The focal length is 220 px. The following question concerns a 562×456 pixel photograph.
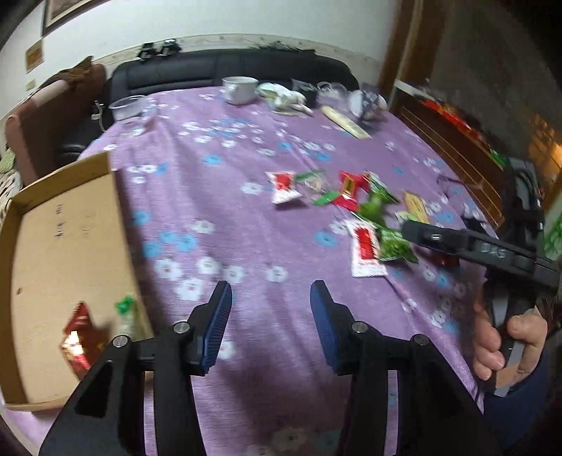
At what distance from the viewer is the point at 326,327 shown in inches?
3.16

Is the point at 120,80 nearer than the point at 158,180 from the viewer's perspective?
No

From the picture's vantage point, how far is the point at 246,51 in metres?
1.117

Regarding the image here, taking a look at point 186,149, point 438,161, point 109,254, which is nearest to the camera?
point 109,254

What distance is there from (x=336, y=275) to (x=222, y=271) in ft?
0.358

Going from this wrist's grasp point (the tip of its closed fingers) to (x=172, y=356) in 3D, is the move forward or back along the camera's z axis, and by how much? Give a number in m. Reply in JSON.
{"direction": "back", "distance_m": 0.070}

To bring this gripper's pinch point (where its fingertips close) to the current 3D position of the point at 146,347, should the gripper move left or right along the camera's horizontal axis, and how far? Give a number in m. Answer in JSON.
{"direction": "left", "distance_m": 0.049}

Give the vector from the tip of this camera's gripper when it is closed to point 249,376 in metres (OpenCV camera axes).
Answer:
(-0.015, 0.073, 0.002)

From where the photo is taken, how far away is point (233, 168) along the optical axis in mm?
294

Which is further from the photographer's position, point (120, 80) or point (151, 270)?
point (120, 80)

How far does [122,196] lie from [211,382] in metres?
0.239

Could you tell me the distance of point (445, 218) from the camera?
28.7cm

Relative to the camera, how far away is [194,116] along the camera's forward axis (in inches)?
16.22

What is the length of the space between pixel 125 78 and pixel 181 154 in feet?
4.659

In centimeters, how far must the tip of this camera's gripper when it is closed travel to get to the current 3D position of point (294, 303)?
6.1

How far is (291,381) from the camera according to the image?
0.133 metres

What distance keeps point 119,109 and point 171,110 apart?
0.162 metres

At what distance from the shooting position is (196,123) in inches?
15.24

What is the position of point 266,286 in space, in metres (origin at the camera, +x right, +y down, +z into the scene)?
(-0.004, 0.050, 0.187)

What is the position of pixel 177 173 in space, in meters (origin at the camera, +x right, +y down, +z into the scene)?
(-0.126, -0.077, 0.270)

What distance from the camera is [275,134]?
1.224ft

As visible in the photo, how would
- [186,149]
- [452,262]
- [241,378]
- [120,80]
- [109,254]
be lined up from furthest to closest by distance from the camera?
1. [120,80]
2. [186,149]
3. [452,262]
4. [109,254]
5. [241,378]

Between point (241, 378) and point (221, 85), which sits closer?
point (241, 378)

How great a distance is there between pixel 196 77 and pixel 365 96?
119.2 cm

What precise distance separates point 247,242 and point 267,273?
0.129 feet

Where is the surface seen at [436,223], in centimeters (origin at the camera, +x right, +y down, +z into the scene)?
(27.2, -1.1, 27.9)

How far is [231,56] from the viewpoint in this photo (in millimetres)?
1092
